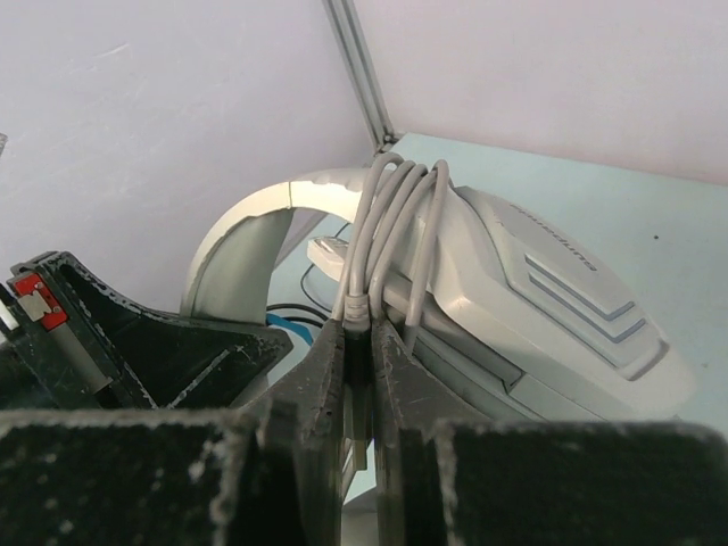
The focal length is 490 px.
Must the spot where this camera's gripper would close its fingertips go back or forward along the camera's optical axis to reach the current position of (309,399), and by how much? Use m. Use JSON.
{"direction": "back", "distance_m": 0.062}

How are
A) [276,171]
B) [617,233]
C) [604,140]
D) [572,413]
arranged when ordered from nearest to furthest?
[572,413], [617,233], [604,140], [276,171]

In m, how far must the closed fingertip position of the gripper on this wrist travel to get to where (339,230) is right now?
0.589

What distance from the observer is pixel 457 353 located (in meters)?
0.144

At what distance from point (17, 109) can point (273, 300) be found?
0.359 metres

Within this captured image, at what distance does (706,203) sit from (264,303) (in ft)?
1.821

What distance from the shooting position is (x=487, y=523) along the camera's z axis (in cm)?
3.1

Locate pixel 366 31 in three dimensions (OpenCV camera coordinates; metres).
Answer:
(0.004, -0.375, 0.757)

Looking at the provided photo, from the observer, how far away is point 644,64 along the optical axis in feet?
1.765

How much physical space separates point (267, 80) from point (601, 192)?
1.574 feet

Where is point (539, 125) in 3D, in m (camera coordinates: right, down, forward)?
(0.244, -0.205, 0.679)

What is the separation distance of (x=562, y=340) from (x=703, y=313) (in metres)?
0.437

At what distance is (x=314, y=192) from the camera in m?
0.170

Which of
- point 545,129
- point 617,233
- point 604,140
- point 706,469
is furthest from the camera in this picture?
point 545,129

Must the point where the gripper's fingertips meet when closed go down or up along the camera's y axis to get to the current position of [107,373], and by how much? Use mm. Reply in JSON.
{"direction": "down", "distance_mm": 20}

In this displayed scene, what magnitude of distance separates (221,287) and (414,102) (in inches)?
25.99

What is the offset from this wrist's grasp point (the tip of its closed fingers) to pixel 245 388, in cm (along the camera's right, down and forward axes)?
(-5.6, 3.8, 8.7)

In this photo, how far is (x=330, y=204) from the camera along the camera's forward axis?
6.60 inches

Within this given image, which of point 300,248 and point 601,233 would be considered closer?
point 601,233

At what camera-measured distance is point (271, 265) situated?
22.8 cm

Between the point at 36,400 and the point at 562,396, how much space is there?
178mm

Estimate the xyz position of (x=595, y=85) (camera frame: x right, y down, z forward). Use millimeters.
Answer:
(280, -227, 591)

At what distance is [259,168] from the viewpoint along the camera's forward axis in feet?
2.424

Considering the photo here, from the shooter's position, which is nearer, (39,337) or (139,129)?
(39,337)

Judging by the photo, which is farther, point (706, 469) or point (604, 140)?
point (604, 140)

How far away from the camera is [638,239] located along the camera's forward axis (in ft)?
1.827

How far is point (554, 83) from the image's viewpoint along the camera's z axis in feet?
2.039
